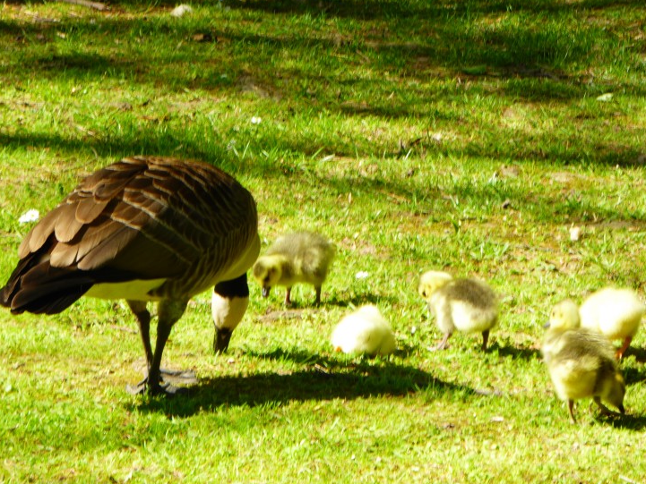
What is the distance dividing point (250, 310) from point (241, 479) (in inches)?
197

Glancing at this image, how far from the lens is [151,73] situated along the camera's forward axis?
2225 cm

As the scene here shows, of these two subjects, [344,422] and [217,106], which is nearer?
[344,422]

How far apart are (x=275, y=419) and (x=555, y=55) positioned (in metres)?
13.0

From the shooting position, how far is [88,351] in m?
13.0

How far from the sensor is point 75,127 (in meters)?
20.1

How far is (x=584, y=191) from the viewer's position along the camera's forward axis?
18498 mm

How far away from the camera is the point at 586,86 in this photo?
73.5 ft

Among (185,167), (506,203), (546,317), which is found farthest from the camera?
(506,203)

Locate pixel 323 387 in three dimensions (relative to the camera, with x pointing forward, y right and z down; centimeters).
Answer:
(1225, 0, 84)

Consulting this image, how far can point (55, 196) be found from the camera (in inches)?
702

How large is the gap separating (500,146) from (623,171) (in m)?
1.35

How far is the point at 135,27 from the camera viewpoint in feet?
78.6

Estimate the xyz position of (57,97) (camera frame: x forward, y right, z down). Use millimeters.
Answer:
(21176, -2639, -1444)

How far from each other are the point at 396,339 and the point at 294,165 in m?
5.51

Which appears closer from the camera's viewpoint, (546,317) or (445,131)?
(546,317)

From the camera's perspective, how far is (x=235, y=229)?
12.0m

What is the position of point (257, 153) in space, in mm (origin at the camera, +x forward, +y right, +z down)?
(19423, -597, -810)

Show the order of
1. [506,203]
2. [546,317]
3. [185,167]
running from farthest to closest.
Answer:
[506,203]
[546,317]
[185,167]

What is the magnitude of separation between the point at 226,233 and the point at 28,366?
1467 millimetres

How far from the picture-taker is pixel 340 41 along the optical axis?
24018 millimetres

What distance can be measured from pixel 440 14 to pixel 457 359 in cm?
1252

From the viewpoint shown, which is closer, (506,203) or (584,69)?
(506,203)
